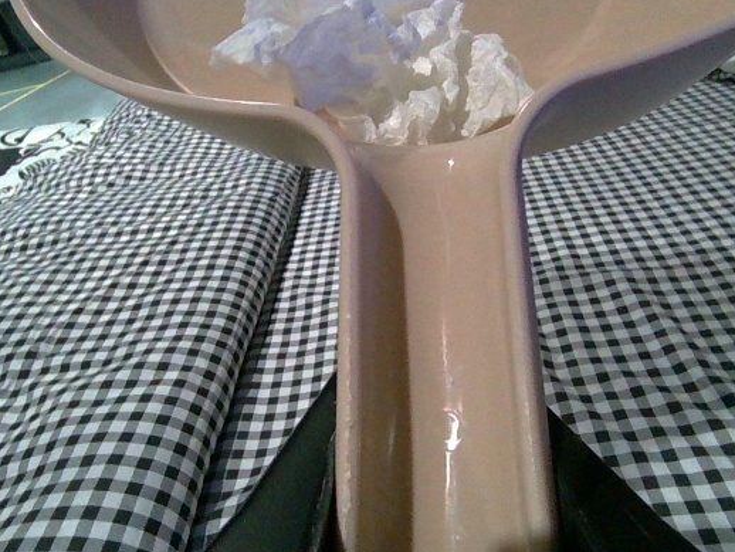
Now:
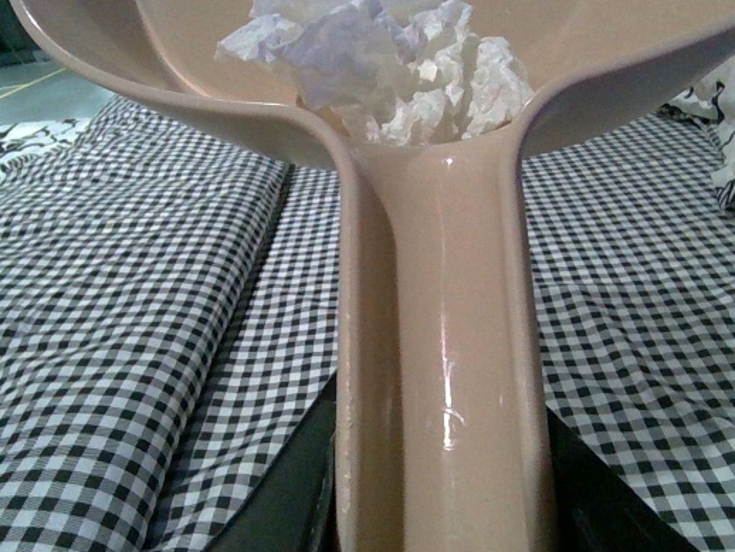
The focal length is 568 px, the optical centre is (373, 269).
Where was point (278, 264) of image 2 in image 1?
[302, 262]
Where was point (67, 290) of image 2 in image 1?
[87, 305]
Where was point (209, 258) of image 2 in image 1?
[229, 263]
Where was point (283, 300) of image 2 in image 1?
[309, 301]
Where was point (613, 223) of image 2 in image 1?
[655, 199]
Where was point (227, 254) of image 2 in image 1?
[248, 257]
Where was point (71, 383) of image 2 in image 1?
[95, 408]
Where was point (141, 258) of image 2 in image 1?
[160, 267]
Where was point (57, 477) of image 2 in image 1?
[85, 514]
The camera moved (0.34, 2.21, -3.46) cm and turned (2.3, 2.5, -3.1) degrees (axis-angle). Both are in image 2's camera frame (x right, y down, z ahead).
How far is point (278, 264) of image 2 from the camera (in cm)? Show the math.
Same point in image 1: (302, 262)
Lens distortion: small
Corrected for the turn = (302, 262) rotated by (-2.3, -2.5, 3.1) degrees = (277, 280)
Parallax in y = 280 - 264 = 16 px
Pixels from centre = 280 - 269 = 11 px
Depth = (focal length * move down - pixels from centre * move ahead) / parallax = (568 * 2.21 - 11 * (-3.46)) / 16 = (1255.28 - (-38.06)) / 16 = 1293.34 / 16 = 80.8 cm
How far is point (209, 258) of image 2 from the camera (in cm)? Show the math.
Same point in image 1: (229, 263)
Lens distortion: small
Corrected for the turn = (229, 263) rotated by (-2.3, -2.5, 3.1) degrees = (202, 277)
Parallax in y = 277 - 258 = 19 px
Pixels from centre = 277 - 269 = 8 px
Depth = (focal length * move down - pixels from centre * move ahead) / parallax = (568 * 2.21 - 8 * (-3.46)) / 19 = (1255.28 - (-27.68)) / 19 = 1282.96 / 19 = 67.5 cm
